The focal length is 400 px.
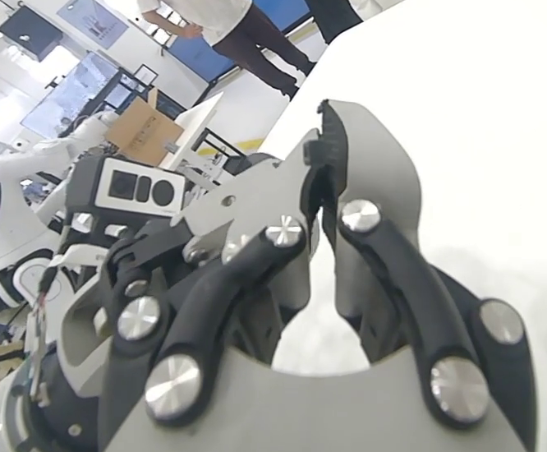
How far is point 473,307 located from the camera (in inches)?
3.04

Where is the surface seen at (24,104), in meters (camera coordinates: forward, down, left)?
(4.605, -1.469, 2.880)

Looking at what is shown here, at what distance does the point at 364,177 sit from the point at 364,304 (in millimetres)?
32

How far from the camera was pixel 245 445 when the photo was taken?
6.7 centimetres

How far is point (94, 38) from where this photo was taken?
4.20 m

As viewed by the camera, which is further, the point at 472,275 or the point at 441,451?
the point at 472,275

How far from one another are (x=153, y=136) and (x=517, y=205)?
1.59 m

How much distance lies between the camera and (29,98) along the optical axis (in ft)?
15.06

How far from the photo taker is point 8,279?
1602 millimetres

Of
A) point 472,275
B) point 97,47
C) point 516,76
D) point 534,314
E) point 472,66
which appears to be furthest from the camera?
point 97,47

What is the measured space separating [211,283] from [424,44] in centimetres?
42.5

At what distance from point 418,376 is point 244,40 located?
2.29m

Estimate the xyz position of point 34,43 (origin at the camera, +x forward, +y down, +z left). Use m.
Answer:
(4.143, -2.038, 2.612)

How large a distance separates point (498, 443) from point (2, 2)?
18.159ft

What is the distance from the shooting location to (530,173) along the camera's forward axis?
0.21 m

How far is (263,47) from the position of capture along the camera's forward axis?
212.8 centimetres

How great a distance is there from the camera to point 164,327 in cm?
8.2

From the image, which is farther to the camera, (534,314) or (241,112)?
(241,112)

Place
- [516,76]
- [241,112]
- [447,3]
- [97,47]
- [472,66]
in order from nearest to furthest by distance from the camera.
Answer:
1. [516,76]
2. [472,66]
3. [447,3]
4. [241,112]
5. [97,47]

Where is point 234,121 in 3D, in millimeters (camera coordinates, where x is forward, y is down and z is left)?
(3355, -974, 315)

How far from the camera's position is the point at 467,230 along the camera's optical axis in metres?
0.23

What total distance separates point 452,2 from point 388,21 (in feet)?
0.46

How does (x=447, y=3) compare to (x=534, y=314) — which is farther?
(x=447, y=3)
